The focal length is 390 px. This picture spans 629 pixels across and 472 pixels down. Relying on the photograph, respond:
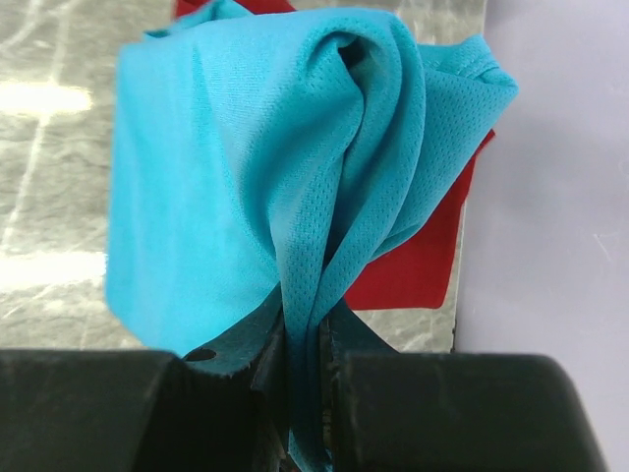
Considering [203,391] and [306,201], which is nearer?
[203,391]

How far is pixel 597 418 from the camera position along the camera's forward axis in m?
0.351

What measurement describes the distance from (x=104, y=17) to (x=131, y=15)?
0.019 meters

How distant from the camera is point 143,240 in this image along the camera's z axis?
0.245 metres

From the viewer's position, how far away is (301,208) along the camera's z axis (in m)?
0.098

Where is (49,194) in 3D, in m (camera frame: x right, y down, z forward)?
(-0.223, -0.033, 0.313)

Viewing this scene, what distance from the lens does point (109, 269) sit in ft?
0.943

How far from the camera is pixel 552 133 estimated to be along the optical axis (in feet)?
1.224

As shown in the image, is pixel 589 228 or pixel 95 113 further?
pixel 589 228

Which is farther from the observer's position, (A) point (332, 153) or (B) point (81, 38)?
(B) point (81, 38)

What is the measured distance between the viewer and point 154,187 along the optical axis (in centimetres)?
22.7

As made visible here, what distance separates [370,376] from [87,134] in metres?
0.353

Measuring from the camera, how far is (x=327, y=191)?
97 mm

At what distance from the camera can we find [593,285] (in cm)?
34.5

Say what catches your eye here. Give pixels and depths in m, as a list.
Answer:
- teal shirt (265, 187): 0.111 m

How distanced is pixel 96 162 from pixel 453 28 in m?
0.361

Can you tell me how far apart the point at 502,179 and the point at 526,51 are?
0.436 ft

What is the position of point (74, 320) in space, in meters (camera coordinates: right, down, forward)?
(-0.222, 0.077, 0.342)
